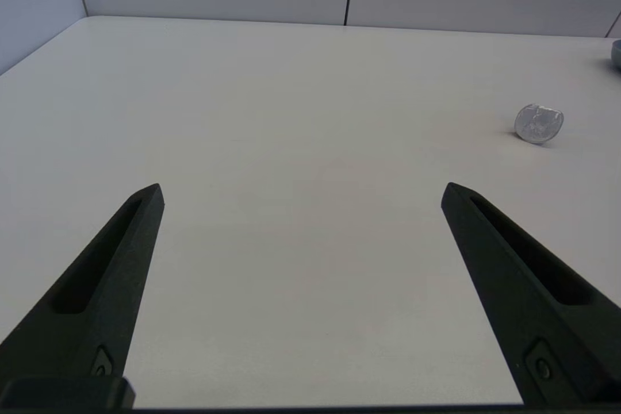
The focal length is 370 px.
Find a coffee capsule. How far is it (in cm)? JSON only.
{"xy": [539, 122], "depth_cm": 33.0}
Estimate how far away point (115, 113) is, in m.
0.36
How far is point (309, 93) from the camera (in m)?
0.41
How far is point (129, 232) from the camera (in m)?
0.09
